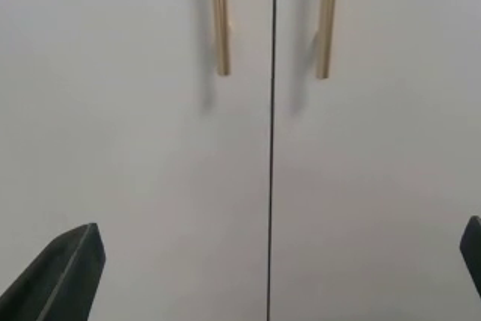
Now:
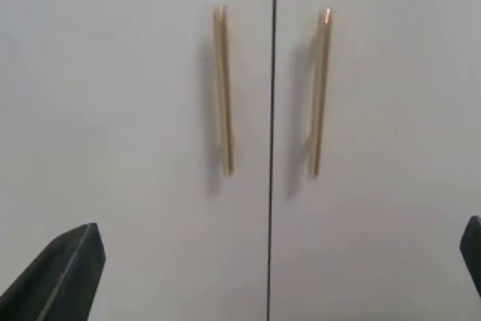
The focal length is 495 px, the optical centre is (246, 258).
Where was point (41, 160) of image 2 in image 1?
[9, 66]
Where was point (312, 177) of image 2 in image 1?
[321, 85]
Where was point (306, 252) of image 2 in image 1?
[313, 183]
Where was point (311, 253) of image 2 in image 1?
[318, 185]
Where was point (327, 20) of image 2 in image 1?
out of view
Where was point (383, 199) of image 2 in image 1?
[402, 114]
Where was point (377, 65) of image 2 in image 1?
out of view
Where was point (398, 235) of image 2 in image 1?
[418, 161]
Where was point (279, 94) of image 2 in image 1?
out of view
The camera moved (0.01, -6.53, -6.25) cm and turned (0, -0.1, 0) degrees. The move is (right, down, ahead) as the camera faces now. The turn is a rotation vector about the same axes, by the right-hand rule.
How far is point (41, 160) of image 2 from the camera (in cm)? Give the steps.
Same point in image 1: (9, 66)
Lens distortion: small
With the camera's turn undone = (9, 66) rotated by (0, 0.1, 0) degrees = (10, 66)
Shift in y = 66 - 160 = -94 px
Pixels from centre = 66 - 258 = -192 px
Depth = (focal length × move down - pixels from centre × move ahead) / shift = (495 × (-6.53) - (-192) × (-6.25)) / (-94) = (-3232.35 - 1200) / (-94) = -4432.35 / (-94) = 47.2 cm
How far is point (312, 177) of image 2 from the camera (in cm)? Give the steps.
Same point in image 1: (321, 85)
Lens distortion: small
With the camera's turn undone = (321, 85) rotated by (0, 0.1, 0) degrees = (322, 85)
Shift in y = 85 - 177 = -92 px
Pixels from centre = 85 - 258 = -173 px
Depth = (focal length × move down - pixels from centre × move ahead) / shift = (495 × (-6.53) - (-173) × (-6.25)) / (-92) = (-3232.35 - 1081.25) / (-92) = -4313.6 / (-92) = 46.9 cm
